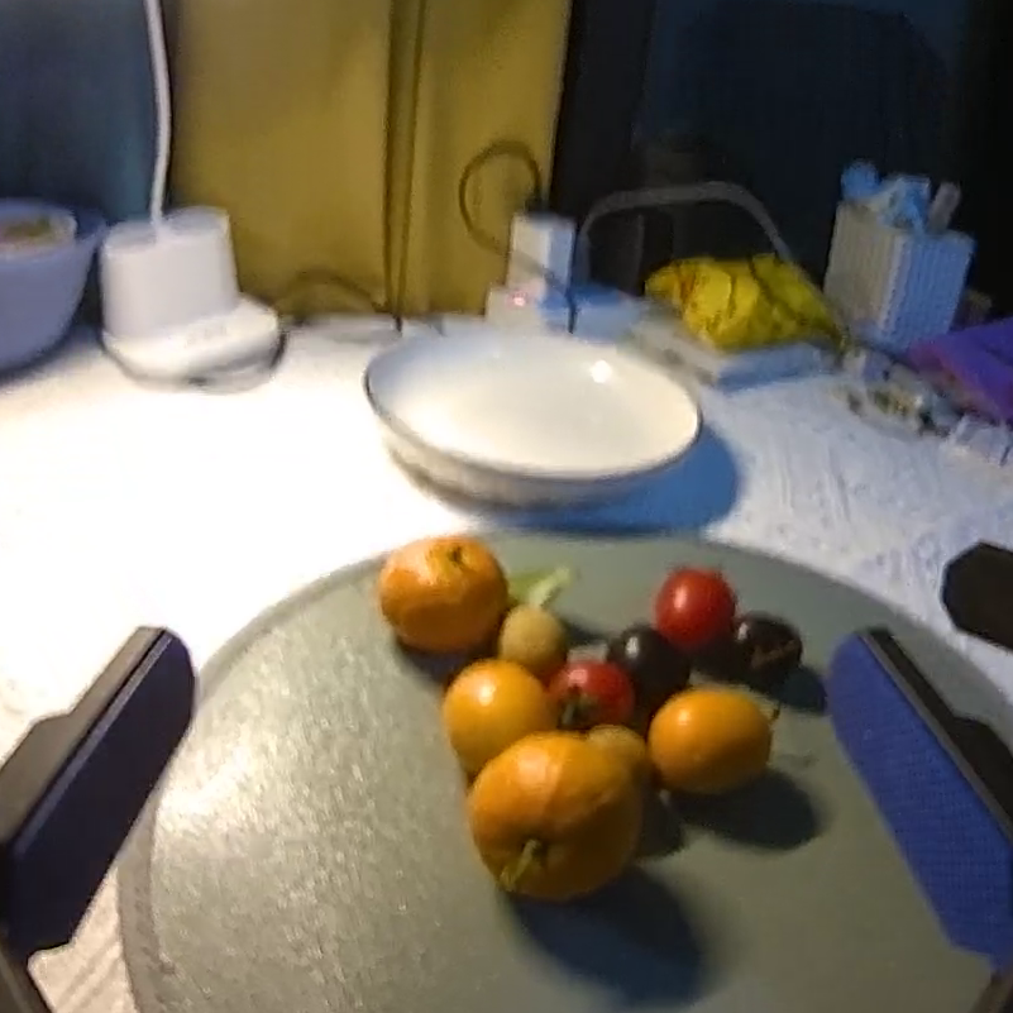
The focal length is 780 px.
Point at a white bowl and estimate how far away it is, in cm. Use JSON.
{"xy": [501, 417], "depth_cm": 42.6}
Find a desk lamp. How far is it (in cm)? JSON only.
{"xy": [178, 320], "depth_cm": 45.3}
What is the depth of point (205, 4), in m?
0.41
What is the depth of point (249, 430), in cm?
38.9
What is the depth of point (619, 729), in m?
0.22
